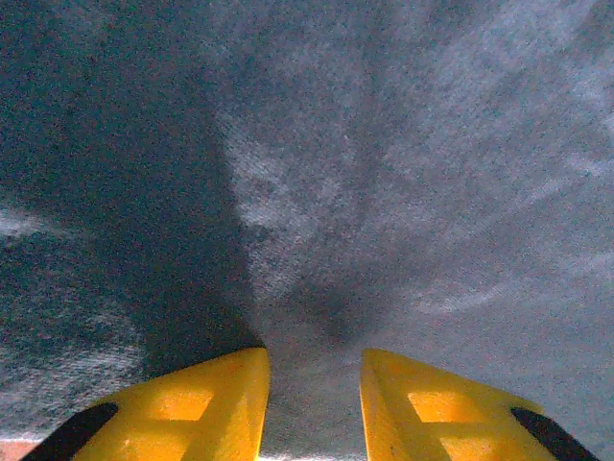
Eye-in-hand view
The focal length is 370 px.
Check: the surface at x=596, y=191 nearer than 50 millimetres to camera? No
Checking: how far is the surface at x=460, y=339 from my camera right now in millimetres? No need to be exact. 118
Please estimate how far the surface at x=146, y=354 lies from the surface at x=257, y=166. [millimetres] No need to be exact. 48
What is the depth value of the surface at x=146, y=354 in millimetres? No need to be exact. 81
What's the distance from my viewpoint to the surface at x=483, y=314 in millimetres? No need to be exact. 116
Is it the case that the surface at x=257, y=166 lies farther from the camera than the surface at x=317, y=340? No
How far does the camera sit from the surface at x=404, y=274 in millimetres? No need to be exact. 97
